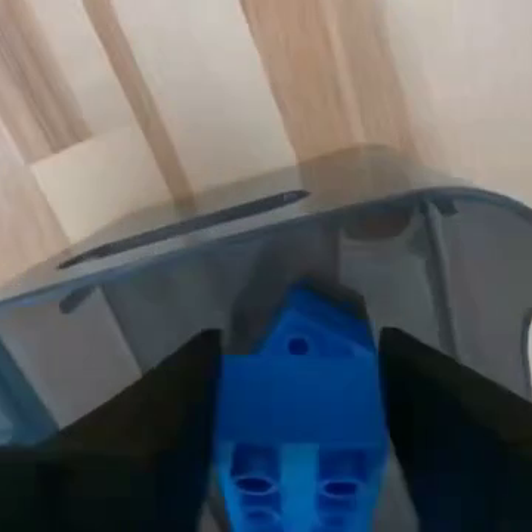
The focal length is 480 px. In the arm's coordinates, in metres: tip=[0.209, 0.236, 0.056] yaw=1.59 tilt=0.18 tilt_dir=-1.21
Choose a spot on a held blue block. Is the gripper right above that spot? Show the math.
Held blue block: at (296, 387)
Where the gripper would land: (301, 350)
Error right in the image: about 0.000 m
Error up in the image: about 0.001 m
Image right, in the arm's axes = (cos(yaw), sin(yaw)) = (cos(1.59), sin(1.59)) = (-0.019, 1.000)
Image up, in the arm's axes = (-sin(yaw), cos(yaw)) = (-1.000, -0.019)
Move = error right * image right + error up * image up = 0.000 * (-0.019, 1.000) + 0.001 * (-1.000, -0.019) = (-0.001, 0.000) m
Target = tip + move = (0.209, 0.236) + (-0.001, 0.000) = (0.208, 0.236) m
Distance to move = sqrt((-0.001)^2 + 0.000^2) = 0.001 m
Lined up (within 0.02 m)? 0.001 < 0.02, so yes
